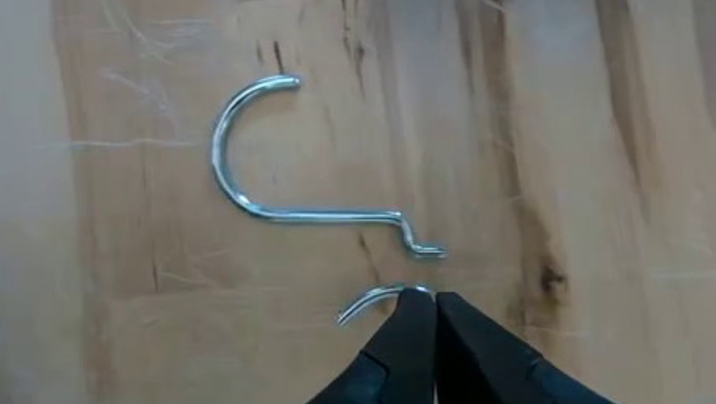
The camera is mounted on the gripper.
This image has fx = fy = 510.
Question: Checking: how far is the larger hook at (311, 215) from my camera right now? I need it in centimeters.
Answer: 14.7 centimeters

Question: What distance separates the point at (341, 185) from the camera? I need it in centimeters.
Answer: 14.7 centimeters

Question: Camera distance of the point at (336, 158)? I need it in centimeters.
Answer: 14.8 centimeters

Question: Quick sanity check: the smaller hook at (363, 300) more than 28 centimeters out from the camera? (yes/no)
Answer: No

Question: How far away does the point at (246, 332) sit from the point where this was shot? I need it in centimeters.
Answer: 14.5 centimeters

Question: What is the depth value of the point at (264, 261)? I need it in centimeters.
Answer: 14.7 centimeters

